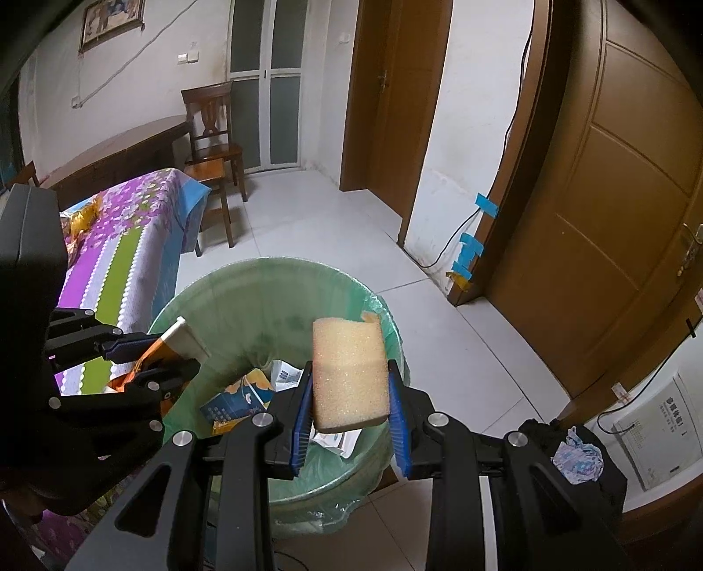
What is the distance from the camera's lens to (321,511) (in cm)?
15.1

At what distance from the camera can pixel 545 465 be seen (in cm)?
4.8

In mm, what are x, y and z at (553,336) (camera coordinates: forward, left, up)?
(1041, -982, -177)

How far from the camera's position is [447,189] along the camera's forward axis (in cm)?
115.5

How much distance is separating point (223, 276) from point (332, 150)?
220.7cm

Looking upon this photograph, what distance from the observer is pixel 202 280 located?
0.864 feet

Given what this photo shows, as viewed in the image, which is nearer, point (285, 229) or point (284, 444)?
point (284, 444)

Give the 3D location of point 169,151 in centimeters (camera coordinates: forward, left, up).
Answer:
(159.6, 150.0, 122.6)

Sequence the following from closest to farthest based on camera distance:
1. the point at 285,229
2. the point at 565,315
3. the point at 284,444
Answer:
the point at 284,444, the point at 565,315, the point at 285,229

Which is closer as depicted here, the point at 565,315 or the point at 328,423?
the point at 328,423

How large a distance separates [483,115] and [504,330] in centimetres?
104.5

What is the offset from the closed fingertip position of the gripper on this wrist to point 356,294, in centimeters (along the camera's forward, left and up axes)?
(15.5, -0.3, 4.2)

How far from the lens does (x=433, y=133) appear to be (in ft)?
3.56

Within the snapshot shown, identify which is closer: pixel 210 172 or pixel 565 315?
pixel 565 315

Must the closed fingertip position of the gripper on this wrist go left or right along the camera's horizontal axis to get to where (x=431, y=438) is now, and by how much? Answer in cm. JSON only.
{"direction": "right", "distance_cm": 2.3}

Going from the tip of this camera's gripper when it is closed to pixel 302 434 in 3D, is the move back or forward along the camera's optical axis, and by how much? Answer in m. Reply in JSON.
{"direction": "back", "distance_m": 0.051}

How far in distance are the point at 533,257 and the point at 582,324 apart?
40.0 centimetres

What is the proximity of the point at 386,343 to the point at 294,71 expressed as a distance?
260.0 cm

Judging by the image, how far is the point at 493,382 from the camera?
104.7 centimetres

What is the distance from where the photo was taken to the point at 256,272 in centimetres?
30.0

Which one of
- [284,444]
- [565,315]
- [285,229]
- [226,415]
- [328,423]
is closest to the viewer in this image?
[284,444]

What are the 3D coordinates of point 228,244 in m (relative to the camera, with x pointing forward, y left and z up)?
(1.492, 0.748, 0.337)

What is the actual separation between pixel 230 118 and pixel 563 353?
109.70 inches

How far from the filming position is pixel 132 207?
372 millimetres

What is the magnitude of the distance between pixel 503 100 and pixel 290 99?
199.3 centimetres

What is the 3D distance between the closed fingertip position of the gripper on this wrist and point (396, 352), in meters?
0.11

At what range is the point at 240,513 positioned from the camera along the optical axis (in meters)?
0.04
